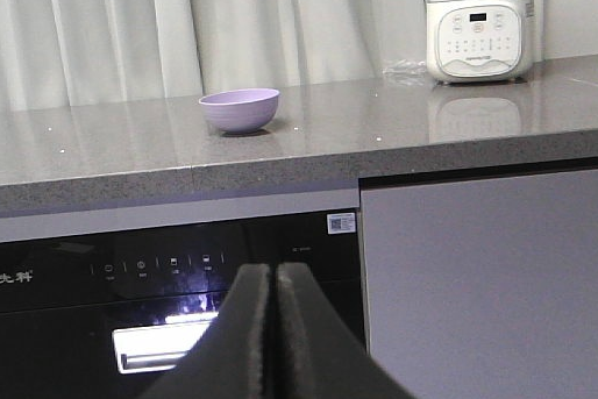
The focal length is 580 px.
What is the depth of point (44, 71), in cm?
138.9
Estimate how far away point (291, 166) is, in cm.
78.0
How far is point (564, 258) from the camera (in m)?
0.831
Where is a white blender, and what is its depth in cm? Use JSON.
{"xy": [479, 6], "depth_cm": 110.9}
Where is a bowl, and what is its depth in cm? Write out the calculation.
Location: (239, 109)
Edges: (204, 116), (277, 107)
Apparent size = √((277 - 204)² + (116 - 107)²) = 74 px
Actual size ≈ 11.9 cm
Depth = focal length × actual size / apparent size = 580 × 11.9 / 74 = 93.3 cm
